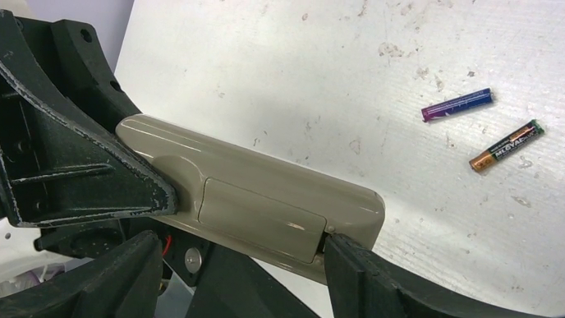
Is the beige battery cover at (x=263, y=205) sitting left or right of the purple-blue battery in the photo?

left

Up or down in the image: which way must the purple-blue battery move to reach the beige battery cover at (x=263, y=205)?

down

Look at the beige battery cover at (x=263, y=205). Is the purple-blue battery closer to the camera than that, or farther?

farther

